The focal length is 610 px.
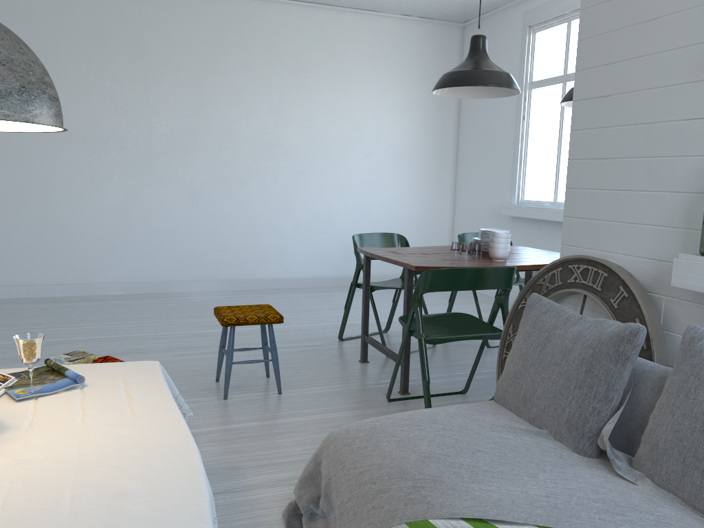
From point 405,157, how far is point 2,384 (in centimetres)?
703

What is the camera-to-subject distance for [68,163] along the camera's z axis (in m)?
7.08

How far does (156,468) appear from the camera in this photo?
5.20ft

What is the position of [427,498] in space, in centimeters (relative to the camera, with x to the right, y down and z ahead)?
(24, 70, 191)

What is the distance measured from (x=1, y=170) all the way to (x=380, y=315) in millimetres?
4557

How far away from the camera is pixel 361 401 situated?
409 centimetres

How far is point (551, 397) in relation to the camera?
2300mm

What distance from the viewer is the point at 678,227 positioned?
8.41 ft

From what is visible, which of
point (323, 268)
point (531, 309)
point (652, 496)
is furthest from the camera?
point (323, 268)

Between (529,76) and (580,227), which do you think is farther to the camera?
(529,76)

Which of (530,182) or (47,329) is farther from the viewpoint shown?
(530,182)

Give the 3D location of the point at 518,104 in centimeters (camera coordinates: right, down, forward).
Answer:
(202, -207, 739)

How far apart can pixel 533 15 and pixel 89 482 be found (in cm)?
714

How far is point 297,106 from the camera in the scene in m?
7.90

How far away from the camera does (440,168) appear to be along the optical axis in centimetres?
875

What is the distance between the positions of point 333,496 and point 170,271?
587 centimetres

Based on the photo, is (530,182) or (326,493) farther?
(530,182)

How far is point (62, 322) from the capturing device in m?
5.99

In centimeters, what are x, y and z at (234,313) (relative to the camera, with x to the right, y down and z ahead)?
(-79, 26, 410)

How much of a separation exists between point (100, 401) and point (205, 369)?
2.65m

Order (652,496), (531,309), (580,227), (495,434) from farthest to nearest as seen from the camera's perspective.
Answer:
(580,227)
(531,309)
(495,434)
(652,496)

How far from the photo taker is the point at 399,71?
8.32m

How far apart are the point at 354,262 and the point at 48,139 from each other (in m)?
4.07
